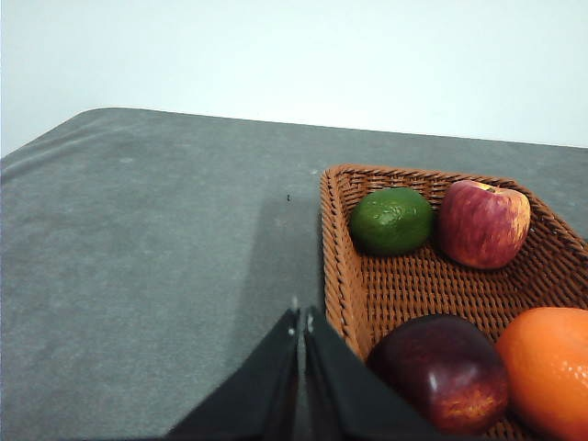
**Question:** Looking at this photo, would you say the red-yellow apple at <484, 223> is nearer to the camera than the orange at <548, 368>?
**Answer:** no

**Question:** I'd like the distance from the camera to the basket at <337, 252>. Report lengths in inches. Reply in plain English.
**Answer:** The distance between the lens and the basket at <337, 252> is 10.8 in.

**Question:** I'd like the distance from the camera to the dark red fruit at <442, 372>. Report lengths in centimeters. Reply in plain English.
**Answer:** Looking through the camera, the dark red fruit at <442, 372> is about 19.1 cm away.

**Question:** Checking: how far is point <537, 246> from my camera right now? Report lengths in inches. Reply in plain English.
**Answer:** The camera is separated from point <537, 246> by 13.6 in.

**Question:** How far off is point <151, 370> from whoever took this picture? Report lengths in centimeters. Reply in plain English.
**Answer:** The range from the camera to point <151, 370> is 25.7 cm.

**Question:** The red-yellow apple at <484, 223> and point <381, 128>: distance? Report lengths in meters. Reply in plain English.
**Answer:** In the real scene, the red-yellow apple at <484, 223> and point <381, 128> are separated by 0.433 m, point to point.

